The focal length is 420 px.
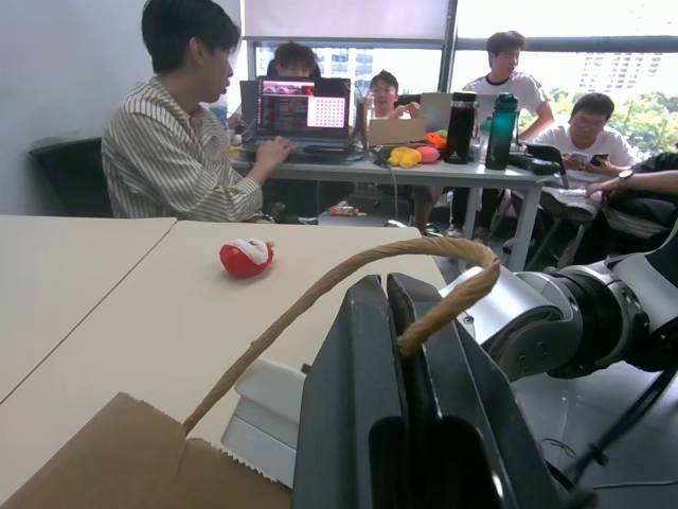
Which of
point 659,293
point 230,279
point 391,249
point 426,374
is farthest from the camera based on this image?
point 230,279

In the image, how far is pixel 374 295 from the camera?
3.14 inches

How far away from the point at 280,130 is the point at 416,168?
17.55 inches

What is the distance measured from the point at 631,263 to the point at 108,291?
0.511 metres

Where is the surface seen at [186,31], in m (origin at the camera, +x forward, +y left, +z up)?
(0.864, 0.317, 0.471)

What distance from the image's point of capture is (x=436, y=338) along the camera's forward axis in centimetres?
6.7

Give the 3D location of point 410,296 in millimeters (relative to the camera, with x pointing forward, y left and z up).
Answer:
(78, -13, -8)

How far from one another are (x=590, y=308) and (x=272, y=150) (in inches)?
37.47

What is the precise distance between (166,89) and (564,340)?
932 millimetres

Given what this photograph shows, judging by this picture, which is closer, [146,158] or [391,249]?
[391,249]

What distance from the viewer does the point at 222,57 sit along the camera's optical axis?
91.5cm

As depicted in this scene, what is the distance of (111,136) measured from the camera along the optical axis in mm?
862

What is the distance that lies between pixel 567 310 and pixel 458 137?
108.6 cm

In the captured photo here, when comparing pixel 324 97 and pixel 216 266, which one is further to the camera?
pixel 324 97

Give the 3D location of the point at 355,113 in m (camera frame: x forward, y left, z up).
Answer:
(1.217, -0.049, 0.415)

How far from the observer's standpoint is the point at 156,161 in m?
0.876

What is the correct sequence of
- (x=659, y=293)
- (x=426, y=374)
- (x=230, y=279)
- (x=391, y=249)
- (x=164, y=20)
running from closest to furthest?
(x=426, y=374)
(x=391, y=249)
(x=659, y=293)
(x=230, y=279)
(x=164, y=20)

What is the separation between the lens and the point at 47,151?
2.954ft

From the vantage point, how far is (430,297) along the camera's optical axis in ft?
0.257

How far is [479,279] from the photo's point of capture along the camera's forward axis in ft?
0.238

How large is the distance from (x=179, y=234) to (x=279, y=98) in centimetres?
77.4

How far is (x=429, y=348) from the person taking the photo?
0.065m

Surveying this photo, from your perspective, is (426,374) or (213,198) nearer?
(426,374)
